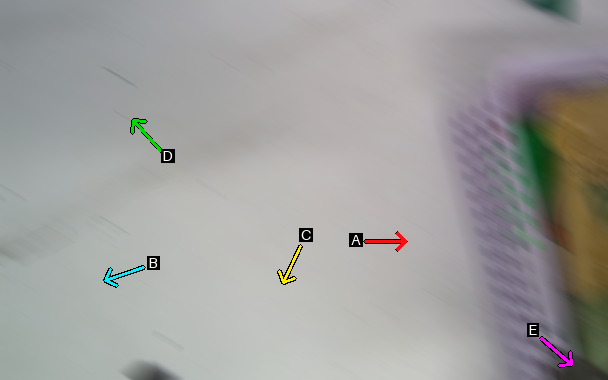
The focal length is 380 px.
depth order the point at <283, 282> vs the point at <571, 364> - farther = The point at <283, 282>
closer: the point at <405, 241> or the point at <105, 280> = The point at <105, 280>
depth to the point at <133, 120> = 269 mm
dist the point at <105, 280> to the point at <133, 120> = 100 mm
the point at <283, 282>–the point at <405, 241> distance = 104 mm
